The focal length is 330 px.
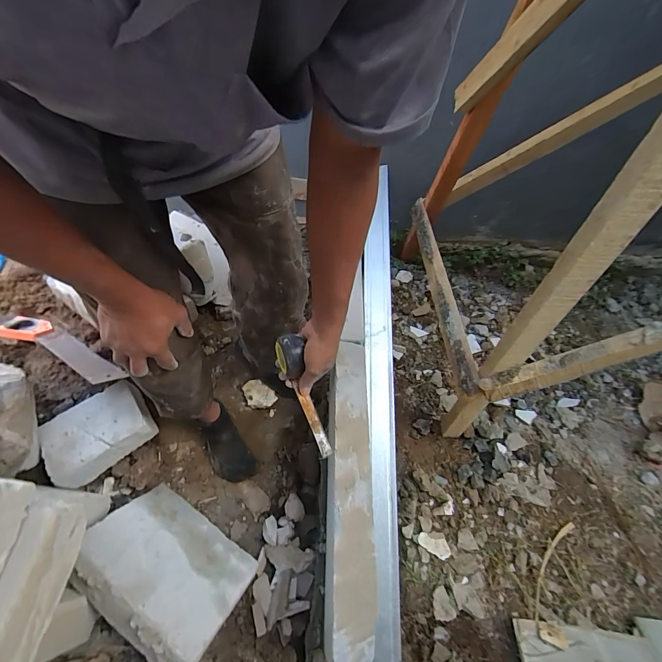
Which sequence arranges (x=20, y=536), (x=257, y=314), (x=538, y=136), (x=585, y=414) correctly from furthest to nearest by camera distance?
(x=585, y=414) > (x=538, y=136) > (x=257, y=314) > (x=20, y=536)

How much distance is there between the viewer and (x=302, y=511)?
0.832 m

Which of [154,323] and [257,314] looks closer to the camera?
[154,323]

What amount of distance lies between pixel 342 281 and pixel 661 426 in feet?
3.524

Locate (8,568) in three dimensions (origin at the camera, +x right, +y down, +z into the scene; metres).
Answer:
(-0.348, 0.256, 0.360)

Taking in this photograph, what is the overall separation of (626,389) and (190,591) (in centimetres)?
128.8

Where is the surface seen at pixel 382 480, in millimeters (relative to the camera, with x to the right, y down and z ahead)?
(119, 343, 766)

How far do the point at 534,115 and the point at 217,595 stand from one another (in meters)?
1.338

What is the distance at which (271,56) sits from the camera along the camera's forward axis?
0.821 ft

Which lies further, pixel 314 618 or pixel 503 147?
pixel 503 147

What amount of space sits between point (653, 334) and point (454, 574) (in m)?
0.636

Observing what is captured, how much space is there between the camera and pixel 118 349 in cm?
45.2

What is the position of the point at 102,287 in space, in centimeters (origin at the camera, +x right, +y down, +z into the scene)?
(-26.2, -5.0, 38.4)

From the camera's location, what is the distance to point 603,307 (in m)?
1.283

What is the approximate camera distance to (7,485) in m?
0.361

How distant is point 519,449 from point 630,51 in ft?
3.254

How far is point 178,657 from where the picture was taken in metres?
0.515

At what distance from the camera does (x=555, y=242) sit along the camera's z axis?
4.046ft

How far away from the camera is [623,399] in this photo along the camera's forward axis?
103.9 cm

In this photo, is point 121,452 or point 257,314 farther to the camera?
point 121,452

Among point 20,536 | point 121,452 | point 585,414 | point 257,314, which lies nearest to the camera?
point 20,536

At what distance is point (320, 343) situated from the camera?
0.521 m

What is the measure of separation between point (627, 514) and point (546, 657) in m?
0.423
